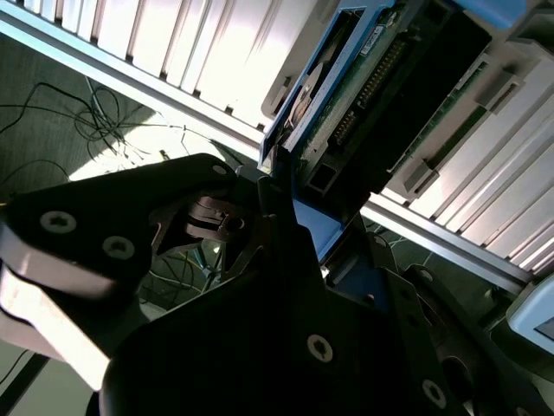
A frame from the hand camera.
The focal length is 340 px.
Give the depth of the spot at (x=85, y=335) relative to the camera. Measure in inches. Answer: 2.5 in
Camera distance of the spot at (x=191, y=83)? Measure in inches. Answer: 14.8 in
Find the distance between the spot at (x=67, y=224) and the camera. Measure in inches. Answer: 2.7 in
What is the distance between the camera and the spot at (x=428, y=291)? Measure in inches. Answer: 4.6 in
How much extra depth does the spot at (x=295, y=152) have over the spot at (x=333, y=180)? Measure in inches. Answer: 1.1 in
The spot at (x=309, y=327) is how far from the camera? Measure in inches. Answer: 2.8 in
